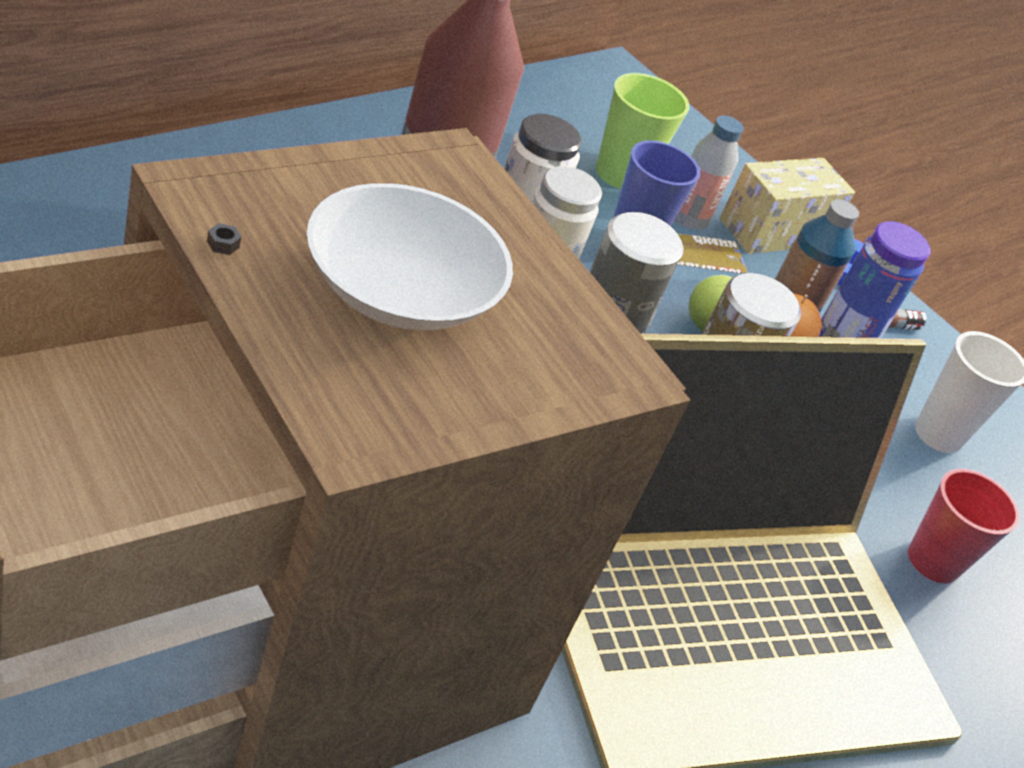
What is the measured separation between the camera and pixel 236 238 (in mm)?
758

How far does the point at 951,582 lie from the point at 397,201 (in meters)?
0.681

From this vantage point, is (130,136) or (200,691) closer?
(200,691)

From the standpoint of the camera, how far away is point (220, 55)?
139.0 cm

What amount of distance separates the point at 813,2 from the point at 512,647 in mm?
3592

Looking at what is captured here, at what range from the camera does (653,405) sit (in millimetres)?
766

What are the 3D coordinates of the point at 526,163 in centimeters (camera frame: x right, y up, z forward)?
(1.4, 21.1, 131.0)

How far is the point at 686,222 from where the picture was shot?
4.924ft

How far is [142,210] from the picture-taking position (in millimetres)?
797

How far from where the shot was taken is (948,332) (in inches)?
59.02

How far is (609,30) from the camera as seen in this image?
1.779 metres

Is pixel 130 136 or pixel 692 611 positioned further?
pixel 130 136

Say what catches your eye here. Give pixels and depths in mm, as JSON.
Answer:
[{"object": "cup", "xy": [969, 391], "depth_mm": 1285}]

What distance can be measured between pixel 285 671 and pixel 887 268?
79.8 cm

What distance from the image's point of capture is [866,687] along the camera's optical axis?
3.561 feet

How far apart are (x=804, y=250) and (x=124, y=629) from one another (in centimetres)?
83.5

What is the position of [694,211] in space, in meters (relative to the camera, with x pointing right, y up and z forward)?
(0.199, 0.188, 1.490)

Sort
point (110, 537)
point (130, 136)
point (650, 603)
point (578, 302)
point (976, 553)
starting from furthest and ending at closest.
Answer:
point (130, 136), point (976, 553), point (650, 603), point (578, 302), point (110, 537)
